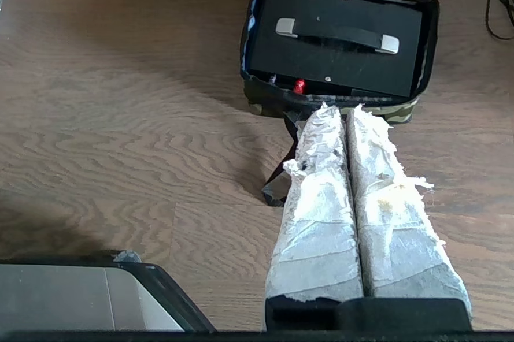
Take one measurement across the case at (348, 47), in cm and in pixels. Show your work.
Physical span ≈ 30.3 cm
Opposite edges: (243, 26), (432, 65)
Apparent span = √((432 - 243)² + (65 - 26)²) = 193 px
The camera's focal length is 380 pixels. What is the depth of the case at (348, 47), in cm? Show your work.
Distance from the camera = focal length × physical span / apparent span = 380 × 30.3 / 193 = 59.7 cm
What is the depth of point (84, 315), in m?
0.409
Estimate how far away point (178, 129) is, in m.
0.721
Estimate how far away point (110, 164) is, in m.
0.707
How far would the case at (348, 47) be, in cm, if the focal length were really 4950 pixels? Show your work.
Distance from the camera = focal length × physical span / apparent span = 4950 × 30.3 / 193 = 777.1 cm
